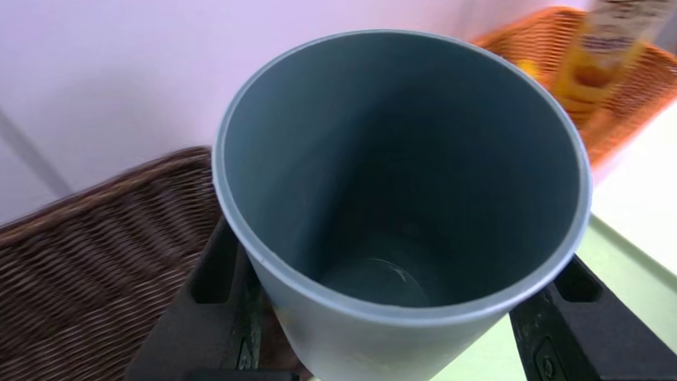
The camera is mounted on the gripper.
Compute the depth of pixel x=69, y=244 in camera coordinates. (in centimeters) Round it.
28

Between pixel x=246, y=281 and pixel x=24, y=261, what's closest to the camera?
pixel x=246, y=281

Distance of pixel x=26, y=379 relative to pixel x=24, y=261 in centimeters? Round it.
10

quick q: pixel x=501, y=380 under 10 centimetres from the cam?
No

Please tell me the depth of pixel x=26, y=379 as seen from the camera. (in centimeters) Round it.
29

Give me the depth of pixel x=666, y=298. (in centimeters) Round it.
34

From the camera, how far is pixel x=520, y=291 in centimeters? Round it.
6

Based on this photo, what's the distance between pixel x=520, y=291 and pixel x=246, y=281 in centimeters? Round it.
6

